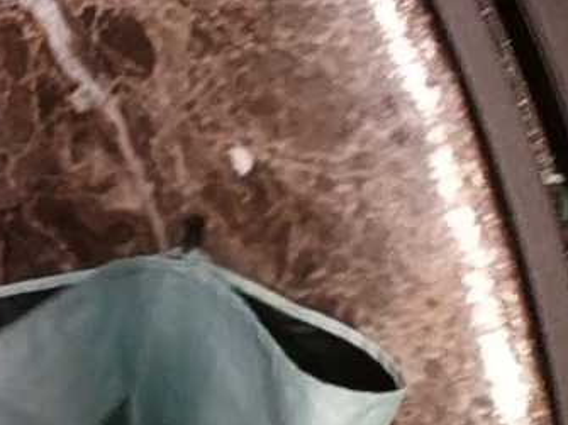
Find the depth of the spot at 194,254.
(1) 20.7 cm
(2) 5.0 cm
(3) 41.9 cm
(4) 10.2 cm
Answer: 4
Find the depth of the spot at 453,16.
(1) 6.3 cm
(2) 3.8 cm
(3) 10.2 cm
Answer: 3
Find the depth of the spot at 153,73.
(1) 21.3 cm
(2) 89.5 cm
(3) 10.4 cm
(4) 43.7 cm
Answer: 3
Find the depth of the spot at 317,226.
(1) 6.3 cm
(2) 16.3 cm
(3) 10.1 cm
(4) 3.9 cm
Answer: 3
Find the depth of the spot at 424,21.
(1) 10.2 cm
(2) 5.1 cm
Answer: 1
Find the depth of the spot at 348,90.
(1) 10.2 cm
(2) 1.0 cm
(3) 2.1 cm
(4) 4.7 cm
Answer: 1
